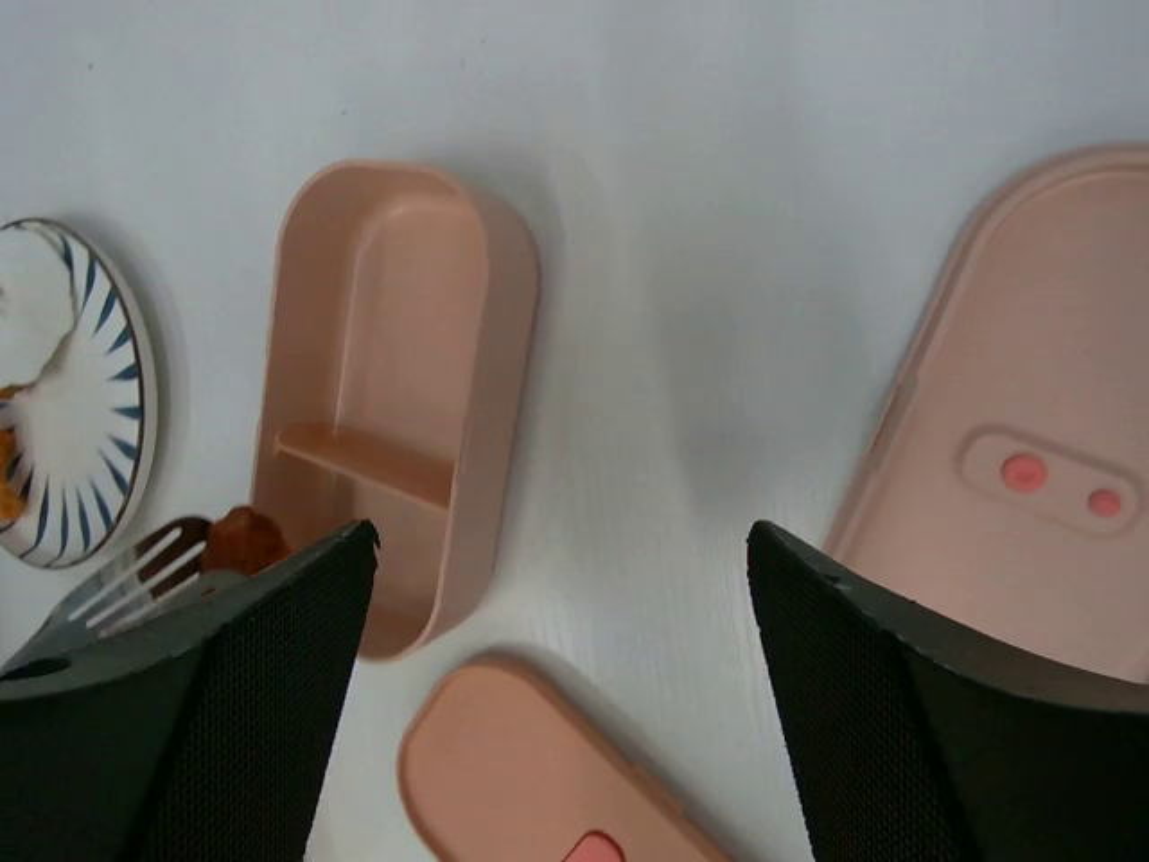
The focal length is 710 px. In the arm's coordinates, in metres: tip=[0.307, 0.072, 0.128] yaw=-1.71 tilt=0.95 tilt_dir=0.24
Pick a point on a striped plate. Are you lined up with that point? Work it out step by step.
Striped plate: pixel (85, 421)
Spot straight below the gripper: (705, 489)
Offset right in the picture ≈ -0.363 m
Offset up in the picture ≈ 0.023 m
Picture right, in the arm's axes = (cos(yaw), sin(yaw)) = (cos(-1.71), sin(-1.71)) = (-0.139, -0.990)
Picture up, in the arm's axes = (-sin(yaw), cos(yaw)) = (0.990, -0.139)
Move = offset right × picture right + offset up × picture up = -0.363 × (-0.139, -0.990) + 0.023 × (0.990, -0.139) = (0.073, 0.356) m
Target = tip + move = (0.307, 0.072) + (0.073, 0.356) = (0.380, 0.428) m
Length of the move = √(0.073² + 0.356²) = 0.363 m
Lined up (within 0.02 m)? 0.363 ≥ 0.02, so no
